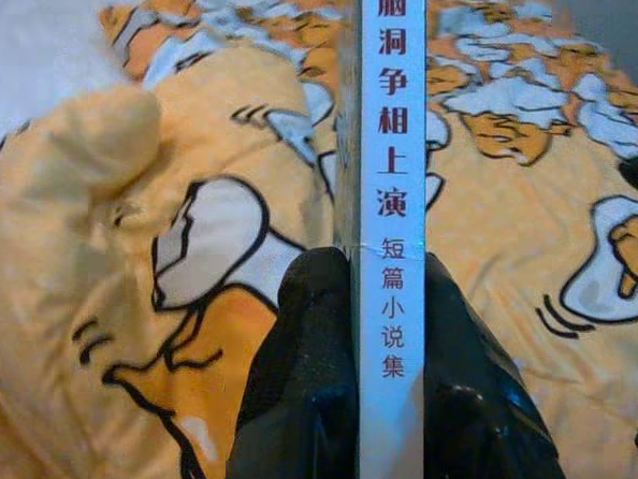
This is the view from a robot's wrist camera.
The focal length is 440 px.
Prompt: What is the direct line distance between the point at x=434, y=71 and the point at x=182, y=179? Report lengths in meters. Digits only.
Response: 0.481

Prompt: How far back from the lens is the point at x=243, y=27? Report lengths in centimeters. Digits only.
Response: 76.1

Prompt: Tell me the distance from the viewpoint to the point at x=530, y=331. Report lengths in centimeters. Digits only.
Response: 33.8

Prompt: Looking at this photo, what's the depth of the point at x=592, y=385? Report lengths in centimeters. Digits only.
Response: 31.6

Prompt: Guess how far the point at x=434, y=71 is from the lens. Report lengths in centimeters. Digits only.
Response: 68.7

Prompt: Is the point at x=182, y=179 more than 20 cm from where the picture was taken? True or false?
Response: True

